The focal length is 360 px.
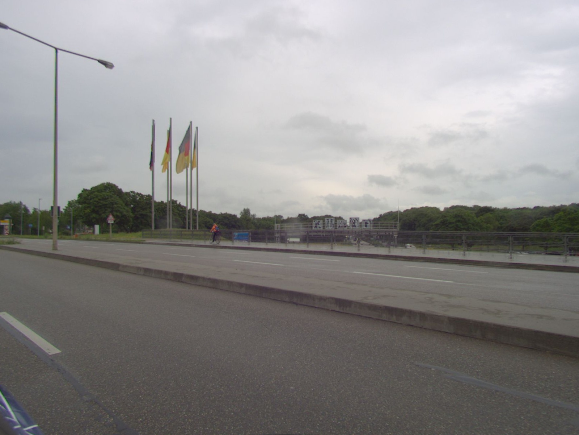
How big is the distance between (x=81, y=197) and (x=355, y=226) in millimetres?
62035

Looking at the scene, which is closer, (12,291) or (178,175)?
(12,291)

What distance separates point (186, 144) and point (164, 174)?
9045mm

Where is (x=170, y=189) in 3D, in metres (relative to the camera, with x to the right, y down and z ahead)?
(-20.10, -4.68, 60.87)

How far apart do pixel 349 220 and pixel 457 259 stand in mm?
35349

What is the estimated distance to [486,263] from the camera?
599 inches

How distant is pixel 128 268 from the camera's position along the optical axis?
10702 millimetres

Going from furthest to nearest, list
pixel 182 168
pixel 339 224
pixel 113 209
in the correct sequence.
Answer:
pixel 113 209 > pixel 182 168 > pixel 339 224

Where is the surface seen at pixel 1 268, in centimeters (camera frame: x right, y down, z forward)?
(-1029, 175, 1284)

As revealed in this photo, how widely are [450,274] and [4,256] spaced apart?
20.8 m

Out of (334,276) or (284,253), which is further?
(284,253)

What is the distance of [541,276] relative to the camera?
1126 cm

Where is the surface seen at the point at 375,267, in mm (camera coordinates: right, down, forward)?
(3220, 1816, 13612)

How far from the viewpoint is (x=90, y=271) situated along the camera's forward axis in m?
11.4

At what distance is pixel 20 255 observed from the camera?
1851cm

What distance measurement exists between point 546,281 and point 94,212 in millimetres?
84504

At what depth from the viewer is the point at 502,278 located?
10.4 m

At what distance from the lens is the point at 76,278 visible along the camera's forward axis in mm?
10045

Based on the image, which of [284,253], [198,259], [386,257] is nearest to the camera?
[198,259]

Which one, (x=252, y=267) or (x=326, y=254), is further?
(x=326, y=254)

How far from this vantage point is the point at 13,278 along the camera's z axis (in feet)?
33.7

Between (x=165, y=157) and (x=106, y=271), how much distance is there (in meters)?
53.4

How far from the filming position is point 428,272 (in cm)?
1213
